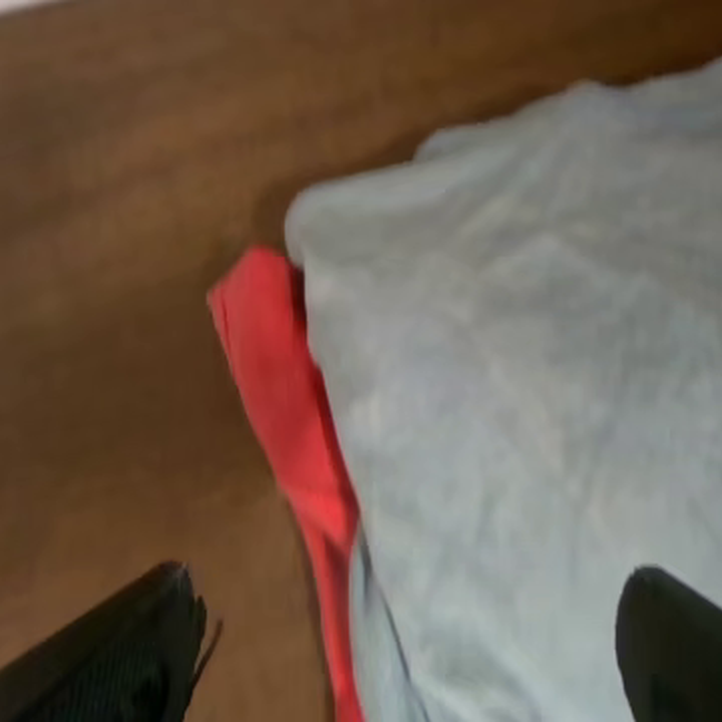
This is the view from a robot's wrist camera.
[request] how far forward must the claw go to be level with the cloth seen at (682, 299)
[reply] Roughly 13 centimetres ahead of the tips.
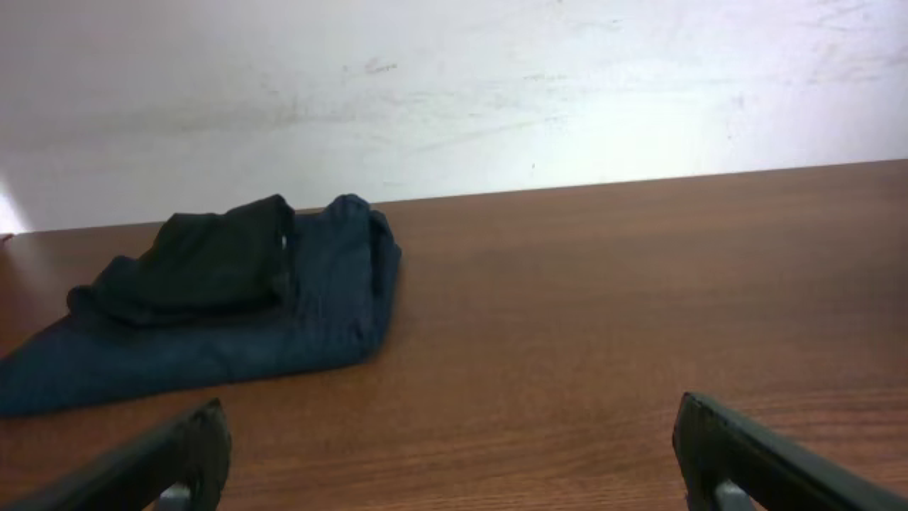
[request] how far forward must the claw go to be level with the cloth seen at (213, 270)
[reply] Roughly 25 centimetres ahead of the tips.
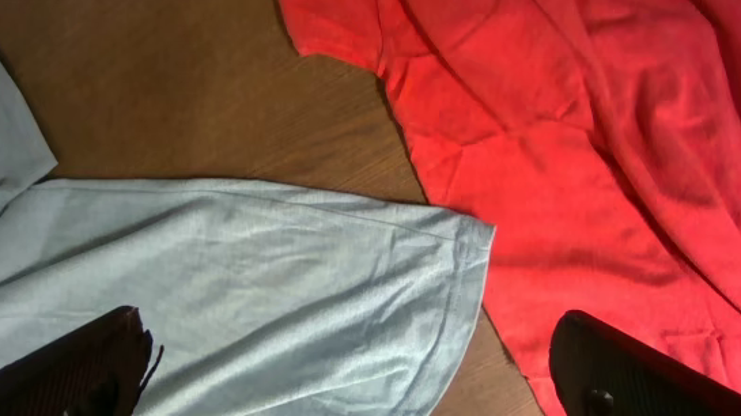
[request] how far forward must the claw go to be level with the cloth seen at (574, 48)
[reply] Roughly 22 centimetres ahead of the tips.
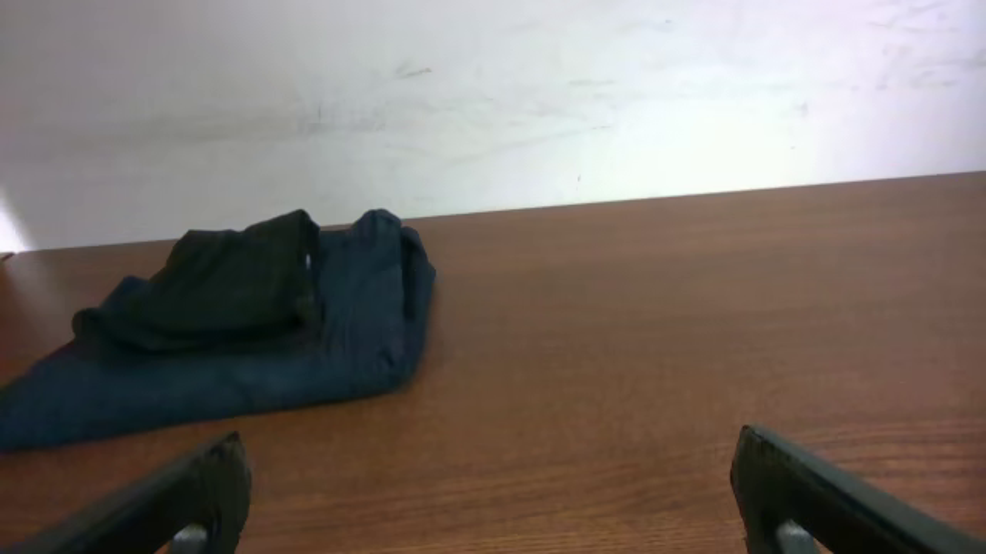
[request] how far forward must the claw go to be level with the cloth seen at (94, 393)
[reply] Roughly 18 centimetres ahead of the tips.
